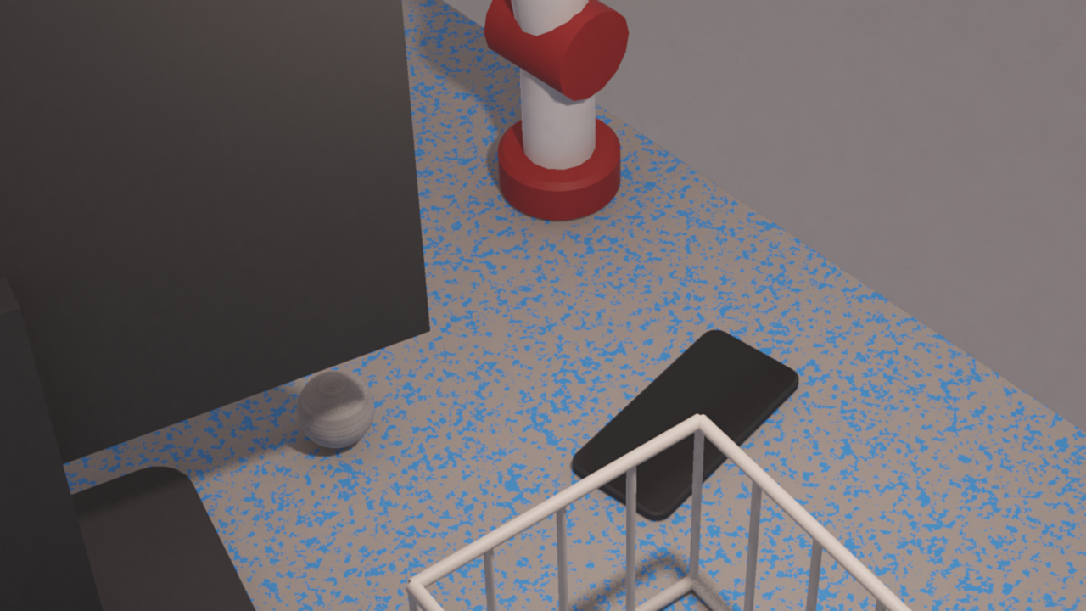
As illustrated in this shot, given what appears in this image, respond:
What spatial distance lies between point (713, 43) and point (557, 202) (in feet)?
4.478

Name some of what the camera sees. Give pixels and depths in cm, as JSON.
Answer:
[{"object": "ball", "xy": [335, 409], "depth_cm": 134.9}]

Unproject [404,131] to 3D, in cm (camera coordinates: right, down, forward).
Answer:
(-7.3, -9.2, 115.6)

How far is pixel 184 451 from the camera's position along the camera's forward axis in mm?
1384

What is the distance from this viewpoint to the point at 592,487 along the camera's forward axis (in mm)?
1162

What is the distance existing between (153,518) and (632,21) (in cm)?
165.1

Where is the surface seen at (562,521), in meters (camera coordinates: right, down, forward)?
(0.010, 0.115, 1.166)

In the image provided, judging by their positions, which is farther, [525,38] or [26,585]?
[525,38]

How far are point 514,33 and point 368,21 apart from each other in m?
0.350

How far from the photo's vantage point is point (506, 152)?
1524mm

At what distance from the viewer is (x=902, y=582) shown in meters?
1.298

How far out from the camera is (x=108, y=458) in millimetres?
1381

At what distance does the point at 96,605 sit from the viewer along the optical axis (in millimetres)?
1248

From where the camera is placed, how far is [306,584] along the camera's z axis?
4.288 feet

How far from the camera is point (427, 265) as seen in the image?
4.911 ft

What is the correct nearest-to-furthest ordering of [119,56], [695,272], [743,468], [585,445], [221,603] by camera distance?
[119,56], [743,468], [221,603], [585,445], [695,272]

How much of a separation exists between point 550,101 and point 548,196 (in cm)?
7.2

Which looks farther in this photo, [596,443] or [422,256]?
[596,443]
